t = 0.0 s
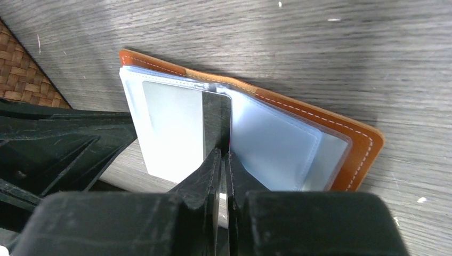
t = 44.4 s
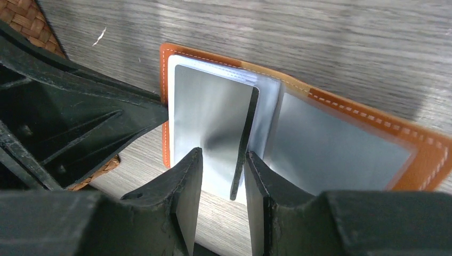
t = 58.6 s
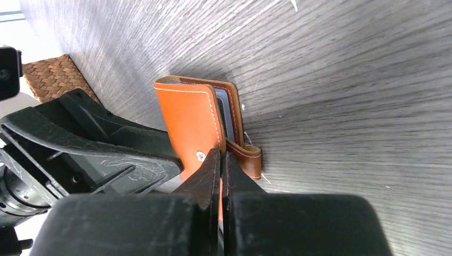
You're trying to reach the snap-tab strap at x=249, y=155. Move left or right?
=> right
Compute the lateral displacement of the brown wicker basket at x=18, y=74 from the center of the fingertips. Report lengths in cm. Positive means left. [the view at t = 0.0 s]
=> 20.4
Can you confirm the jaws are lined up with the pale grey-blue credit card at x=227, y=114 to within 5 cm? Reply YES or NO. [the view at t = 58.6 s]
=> YES
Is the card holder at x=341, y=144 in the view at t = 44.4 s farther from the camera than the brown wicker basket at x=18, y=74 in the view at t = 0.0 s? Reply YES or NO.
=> NO
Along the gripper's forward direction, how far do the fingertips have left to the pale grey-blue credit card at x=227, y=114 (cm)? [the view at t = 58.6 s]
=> 1.4
